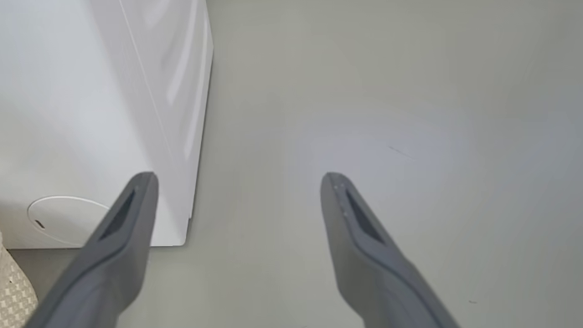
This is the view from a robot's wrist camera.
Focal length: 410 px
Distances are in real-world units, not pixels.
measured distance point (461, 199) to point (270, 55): 36 centimeters
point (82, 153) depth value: 31 centimeters
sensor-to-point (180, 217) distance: 43 centimeters
